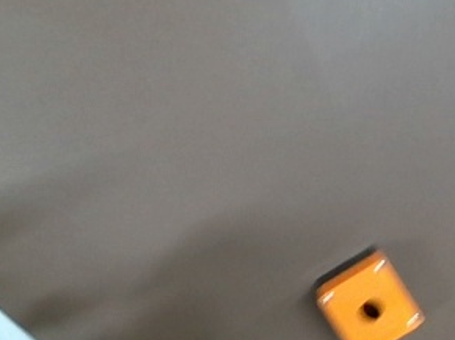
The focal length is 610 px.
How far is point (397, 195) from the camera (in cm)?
64.0
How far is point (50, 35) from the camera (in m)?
0.62
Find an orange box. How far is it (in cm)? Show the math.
Pixel: (364, 300)
Endpoints: (333, 325), (402, 282)
Size in the image = √((402 - 333)² + (325 - 282)²) = 81 px
Actual size ≈ 8.0 cm
Depth = focal length × actual size / size in the image = 610 × 8.0 / 81 = 60.2 cm
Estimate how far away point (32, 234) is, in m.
0.65
